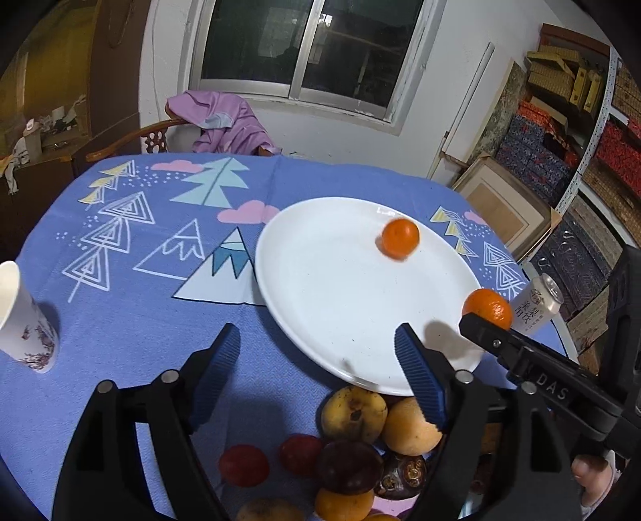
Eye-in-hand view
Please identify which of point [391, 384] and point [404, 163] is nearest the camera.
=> Point [391, 384].
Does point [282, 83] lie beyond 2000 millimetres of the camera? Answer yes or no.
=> No.
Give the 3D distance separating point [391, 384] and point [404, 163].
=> 1376 millimetres.
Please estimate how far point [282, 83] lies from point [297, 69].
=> 108 millimetres.
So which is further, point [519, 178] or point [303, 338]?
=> Point [519, 178].
